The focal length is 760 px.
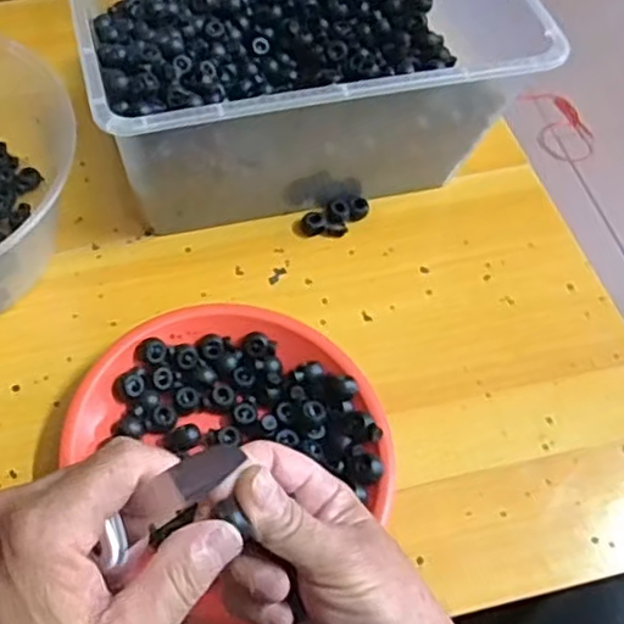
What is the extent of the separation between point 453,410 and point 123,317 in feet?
0.76

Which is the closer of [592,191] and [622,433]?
[622,433]

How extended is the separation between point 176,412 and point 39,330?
0.12 m

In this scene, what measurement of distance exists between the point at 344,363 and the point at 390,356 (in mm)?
52

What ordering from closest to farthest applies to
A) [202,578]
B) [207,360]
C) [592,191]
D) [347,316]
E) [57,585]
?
[57,585], [202,578], [207,360], [347,316], [592,191]

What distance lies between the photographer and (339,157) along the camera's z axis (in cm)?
53.8

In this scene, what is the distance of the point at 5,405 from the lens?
0.48m

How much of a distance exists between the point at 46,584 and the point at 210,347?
25.2 centimetres

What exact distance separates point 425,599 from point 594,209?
1.01 metres

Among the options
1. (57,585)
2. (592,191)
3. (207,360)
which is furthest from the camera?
(592,191)

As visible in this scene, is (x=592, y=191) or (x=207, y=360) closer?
(x=207, y=360)

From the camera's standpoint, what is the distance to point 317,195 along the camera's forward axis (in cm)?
58.4

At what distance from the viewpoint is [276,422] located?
0.48m

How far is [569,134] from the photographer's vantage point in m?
1.31

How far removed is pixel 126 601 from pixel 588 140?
1213mm

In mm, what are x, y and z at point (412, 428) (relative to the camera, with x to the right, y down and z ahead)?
(62, 75, 517)

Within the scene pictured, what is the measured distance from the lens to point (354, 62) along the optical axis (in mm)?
596

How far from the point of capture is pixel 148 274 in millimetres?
542

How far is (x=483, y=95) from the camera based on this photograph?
20.96 inches

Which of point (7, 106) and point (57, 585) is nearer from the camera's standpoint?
point (57, 585)

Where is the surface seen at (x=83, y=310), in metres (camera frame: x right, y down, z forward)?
(-0.163, -0.001, 0.520)

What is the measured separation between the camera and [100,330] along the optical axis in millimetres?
516

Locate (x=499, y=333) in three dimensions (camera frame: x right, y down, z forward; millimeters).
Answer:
(126, 14, 560)
